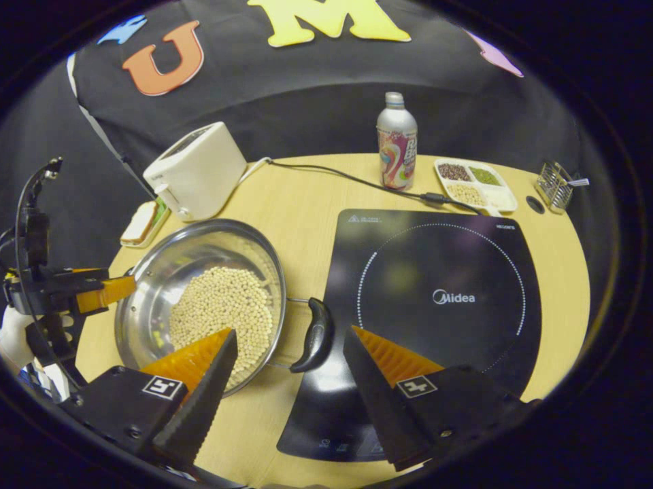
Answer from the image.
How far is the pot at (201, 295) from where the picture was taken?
around 27.6 centimetres
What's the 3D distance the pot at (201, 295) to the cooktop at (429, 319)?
around 30.2 centimetres
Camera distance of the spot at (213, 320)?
around 25.3 centimetres
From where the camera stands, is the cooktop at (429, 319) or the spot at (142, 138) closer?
the cooktop at (429, 319)
